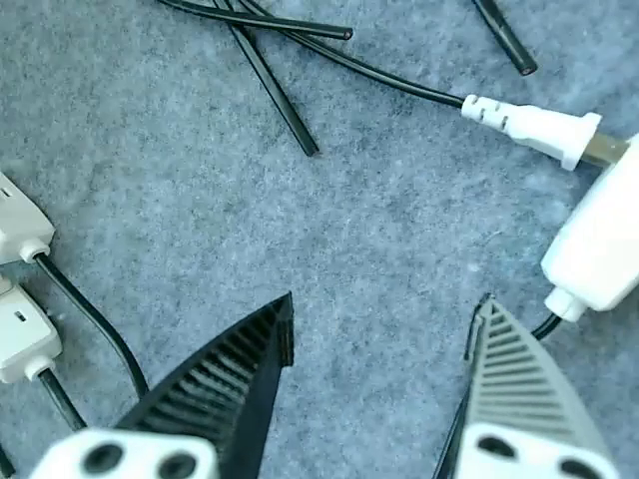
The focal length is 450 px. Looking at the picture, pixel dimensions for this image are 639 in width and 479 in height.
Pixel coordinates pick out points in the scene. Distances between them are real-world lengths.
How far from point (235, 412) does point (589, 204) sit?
0.11m

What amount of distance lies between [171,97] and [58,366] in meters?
0.14

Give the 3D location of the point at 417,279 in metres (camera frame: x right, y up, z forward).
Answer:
(0.036, -0.014, 0.164)

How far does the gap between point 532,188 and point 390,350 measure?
76 millimetres

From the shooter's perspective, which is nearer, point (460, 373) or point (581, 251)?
point (581, 251)

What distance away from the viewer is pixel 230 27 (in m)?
0.18

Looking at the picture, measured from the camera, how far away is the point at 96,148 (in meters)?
0.21

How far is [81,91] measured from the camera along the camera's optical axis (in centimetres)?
20.7

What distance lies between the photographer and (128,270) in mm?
207

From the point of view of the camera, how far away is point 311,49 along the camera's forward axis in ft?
0.56

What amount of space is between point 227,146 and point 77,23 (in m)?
0.10

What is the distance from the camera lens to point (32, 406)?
234 millimetres

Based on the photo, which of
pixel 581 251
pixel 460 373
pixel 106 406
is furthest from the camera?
pixel 106 406

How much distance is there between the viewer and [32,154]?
0.22 metres

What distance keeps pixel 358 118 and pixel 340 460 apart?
0.13 meters

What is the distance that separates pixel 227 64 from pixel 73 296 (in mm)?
122

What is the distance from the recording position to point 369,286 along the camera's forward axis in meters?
0.17

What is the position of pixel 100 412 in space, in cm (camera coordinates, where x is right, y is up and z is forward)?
(-10.5, -8.3, 21.8)

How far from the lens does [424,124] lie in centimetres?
15.9

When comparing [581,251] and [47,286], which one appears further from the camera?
[47,286]

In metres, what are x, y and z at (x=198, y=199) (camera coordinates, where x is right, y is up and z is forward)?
(-0.051, 0.017, 0.192)

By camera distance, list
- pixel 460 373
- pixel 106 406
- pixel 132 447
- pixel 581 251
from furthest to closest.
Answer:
pixel 106 406 > pixel 460 373 > pixel 581 251 > pixel 132 447

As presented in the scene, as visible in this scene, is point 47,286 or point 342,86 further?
point 47,286
